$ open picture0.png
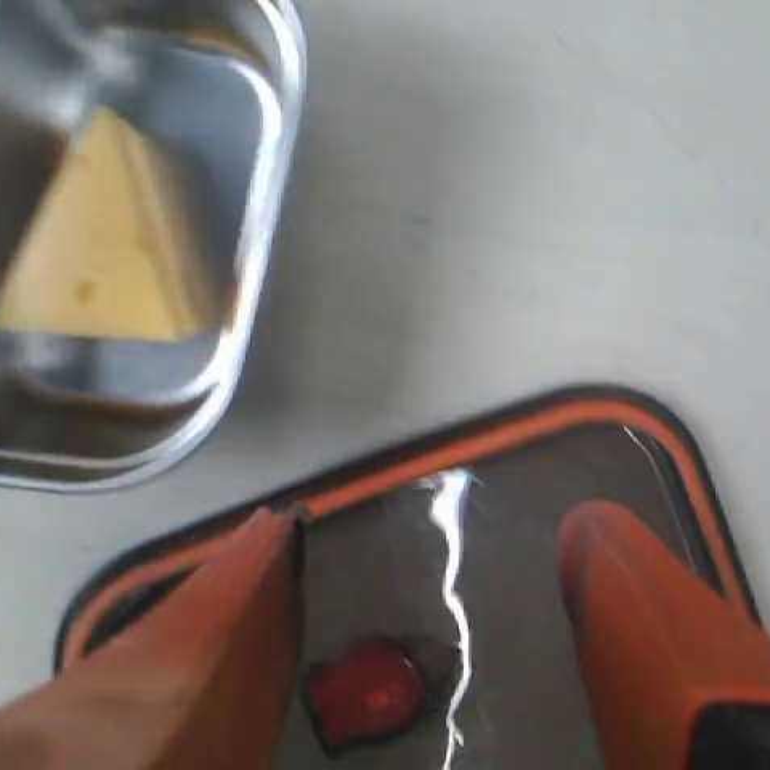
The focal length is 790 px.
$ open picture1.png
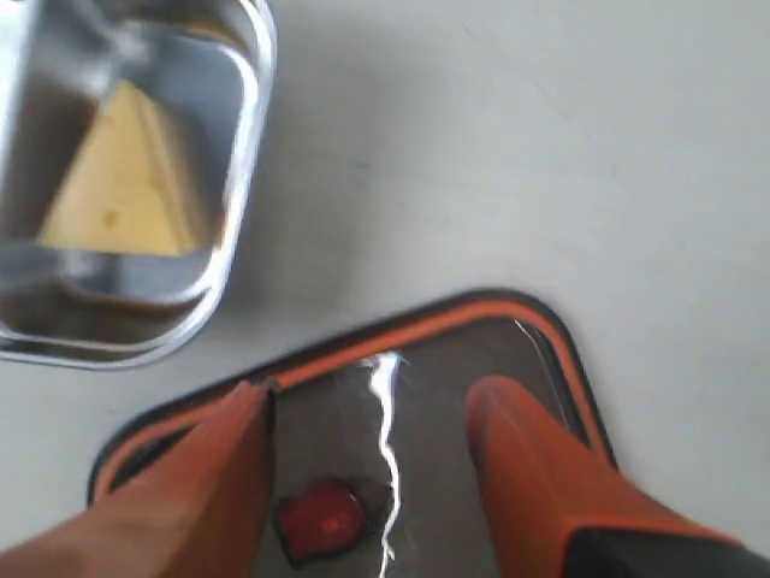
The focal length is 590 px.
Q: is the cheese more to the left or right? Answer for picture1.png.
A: Left.
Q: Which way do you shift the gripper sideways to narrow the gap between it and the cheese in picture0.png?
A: Left.
